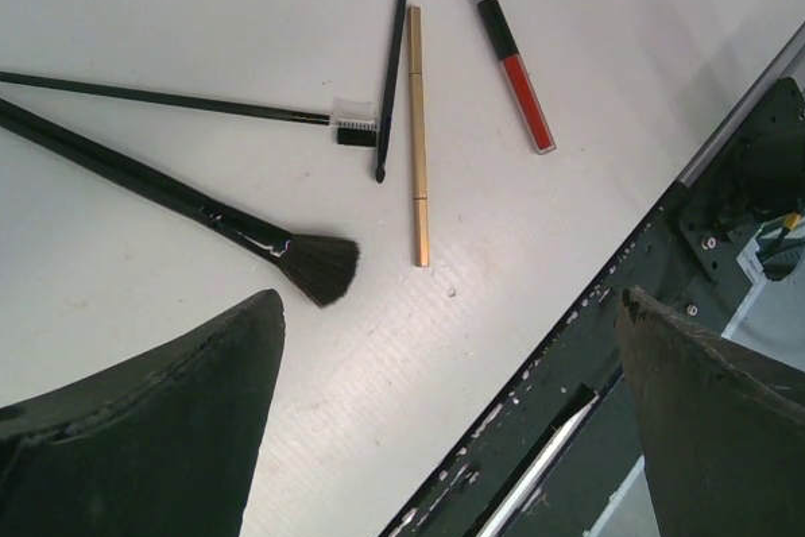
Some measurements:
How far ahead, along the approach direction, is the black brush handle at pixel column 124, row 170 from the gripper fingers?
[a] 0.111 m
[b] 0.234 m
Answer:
a
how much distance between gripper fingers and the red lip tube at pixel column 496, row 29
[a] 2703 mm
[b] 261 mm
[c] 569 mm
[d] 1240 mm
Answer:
b
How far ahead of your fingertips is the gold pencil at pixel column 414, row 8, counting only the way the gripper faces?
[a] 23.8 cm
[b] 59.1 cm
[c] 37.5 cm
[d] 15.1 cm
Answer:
a
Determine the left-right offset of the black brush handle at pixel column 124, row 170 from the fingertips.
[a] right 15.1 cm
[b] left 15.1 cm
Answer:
b
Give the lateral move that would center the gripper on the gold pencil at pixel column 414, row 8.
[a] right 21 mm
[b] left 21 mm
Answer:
b
